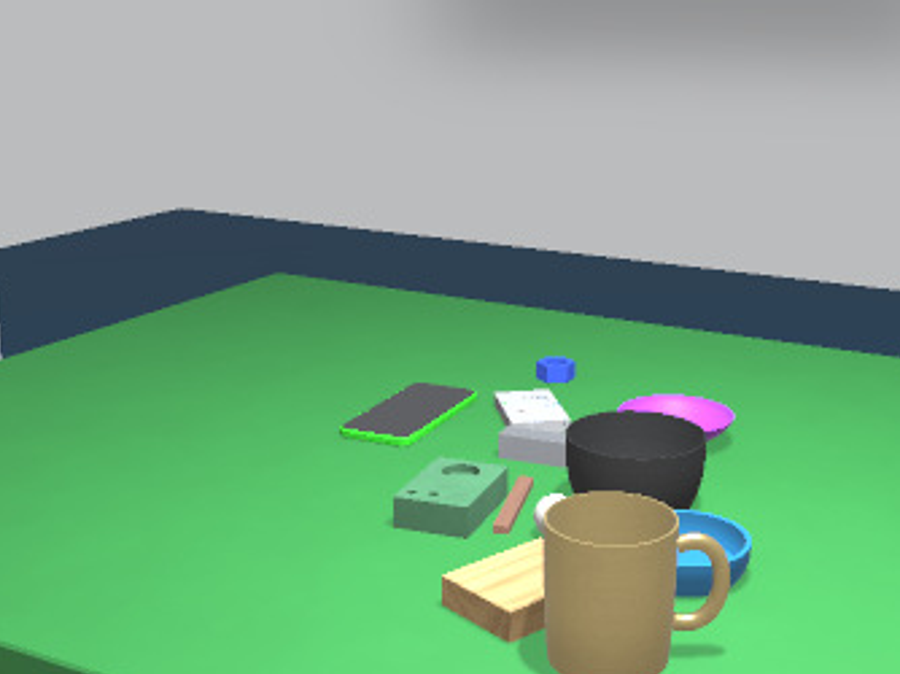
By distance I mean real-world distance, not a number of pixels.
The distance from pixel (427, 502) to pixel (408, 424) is 204 mm.
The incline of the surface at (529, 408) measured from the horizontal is 1°.
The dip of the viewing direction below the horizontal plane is 16°.
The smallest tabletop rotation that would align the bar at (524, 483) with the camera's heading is 14°.
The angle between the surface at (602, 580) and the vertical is 1°.
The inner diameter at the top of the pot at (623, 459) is 100 mm.
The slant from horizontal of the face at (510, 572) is 0°.
